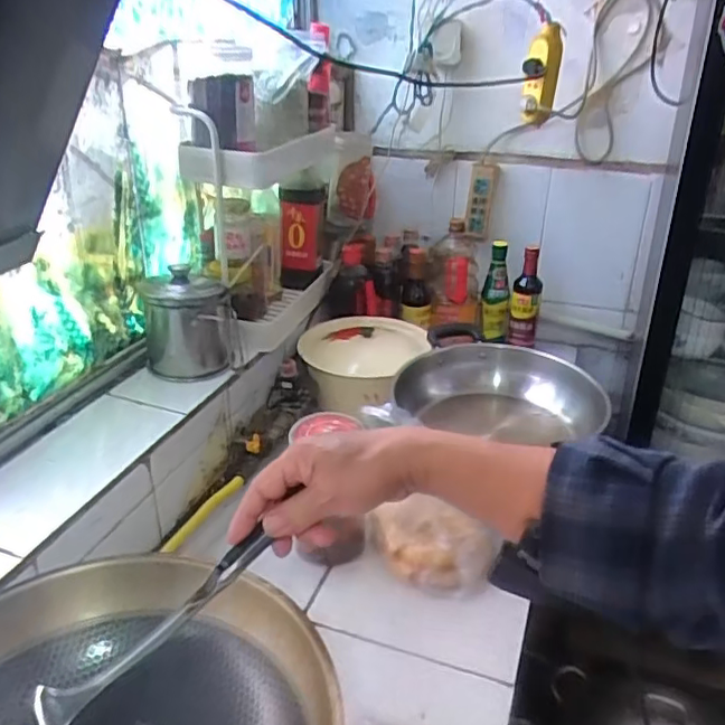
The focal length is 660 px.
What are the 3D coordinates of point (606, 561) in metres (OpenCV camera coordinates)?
(0.153, 0.124, 0.411)

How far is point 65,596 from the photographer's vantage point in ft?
1.757

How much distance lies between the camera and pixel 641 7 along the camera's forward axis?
3.729 ft

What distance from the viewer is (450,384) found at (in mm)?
1133

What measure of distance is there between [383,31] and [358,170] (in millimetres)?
326

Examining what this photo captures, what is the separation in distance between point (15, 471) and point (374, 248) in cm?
78.7

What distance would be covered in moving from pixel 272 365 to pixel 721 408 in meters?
0.767

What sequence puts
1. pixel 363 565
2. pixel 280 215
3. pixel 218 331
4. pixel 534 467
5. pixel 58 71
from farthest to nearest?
pixel 280 215 → pixel 218 331 → pixel 363 565 → pixel 58 71 → pixel 534 467

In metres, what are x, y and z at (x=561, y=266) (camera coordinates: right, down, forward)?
(0.417, -0.201, 1.382)

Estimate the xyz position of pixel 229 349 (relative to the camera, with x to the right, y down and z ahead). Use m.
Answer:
(-0.205, -0.020, 1.016)

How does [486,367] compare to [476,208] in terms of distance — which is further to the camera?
[476,208]

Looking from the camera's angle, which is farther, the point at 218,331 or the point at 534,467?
the point at 218,331

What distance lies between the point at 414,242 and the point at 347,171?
0.214 meters

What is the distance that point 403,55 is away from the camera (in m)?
1.491

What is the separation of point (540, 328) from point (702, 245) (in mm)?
429

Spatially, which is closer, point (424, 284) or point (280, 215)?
point (280, 215)

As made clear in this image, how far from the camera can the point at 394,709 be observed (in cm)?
69.2

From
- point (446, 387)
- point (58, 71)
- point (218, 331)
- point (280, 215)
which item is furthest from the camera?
point (280, 215)

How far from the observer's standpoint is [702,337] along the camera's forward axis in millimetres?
1048

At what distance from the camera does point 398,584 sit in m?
0.842

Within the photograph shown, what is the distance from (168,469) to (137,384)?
15.5 centimetres

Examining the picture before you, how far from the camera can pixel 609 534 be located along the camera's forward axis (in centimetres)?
41.5

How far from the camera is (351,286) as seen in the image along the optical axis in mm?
1311
